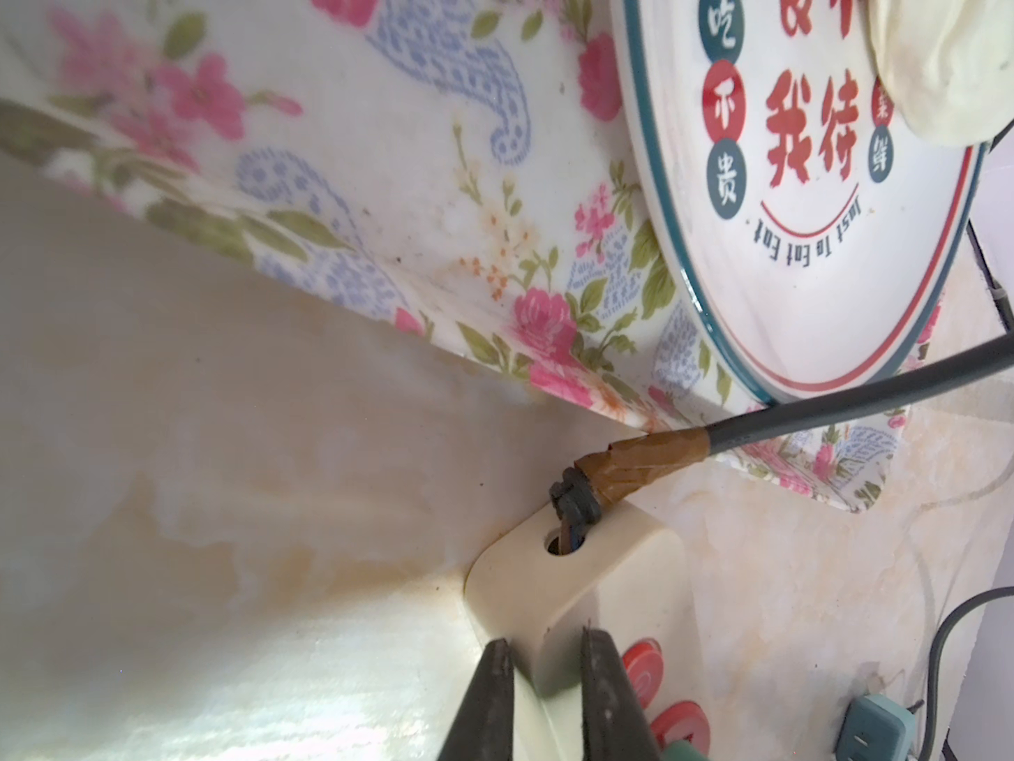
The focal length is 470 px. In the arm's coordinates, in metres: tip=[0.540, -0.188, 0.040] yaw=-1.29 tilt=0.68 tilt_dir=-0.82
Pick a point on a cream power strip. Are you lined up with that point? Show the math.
Cream power strip: at (597, 581)
Going straight down, the gripper lands at: (539, 669)
Offset right in the picture ~ 0.010 m
Offset up in the picture ~ 0.017 m
Picture right, in the arm's axes = (cos(yaw), sin(yaw)) = (cos(-1.29), sin(-1.29)) = (0.277, -0.961)
Picture up, in the arm's axes = (-sin(yaw), cos(yaw)) = (0.961, 0.277)
Move = offset right * picture right + offset up * picture up = 0.010 * (0.277, -0.961) + 0.017 * (0.961, 0.277) = (0.019, -0.005) m
Goal = tip + move = (0.540, -0.188) + (0.019, -0.005) = (0.559, -0.193) m
Distance to move = sqrt(0.019**2 + (-0.005)**2) = 0.01965 m
Lined up (within 0.02 m)? 0.01965 < 0.02, so yes
